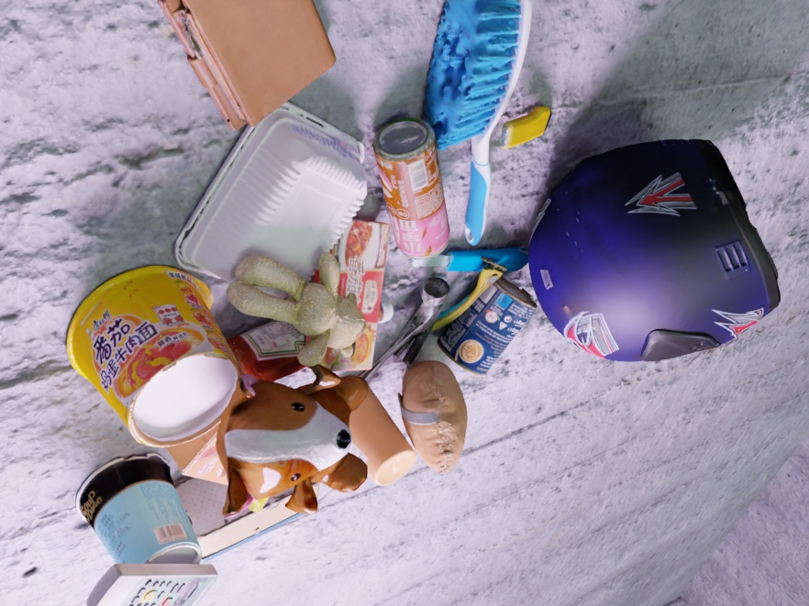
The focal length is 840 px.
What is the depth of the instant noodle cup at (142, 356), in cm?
74.7
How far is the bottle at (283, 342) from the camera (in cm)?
88.6
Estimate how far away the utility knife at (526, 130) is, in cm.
83.4
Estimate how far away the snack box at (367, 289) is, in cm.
84.7
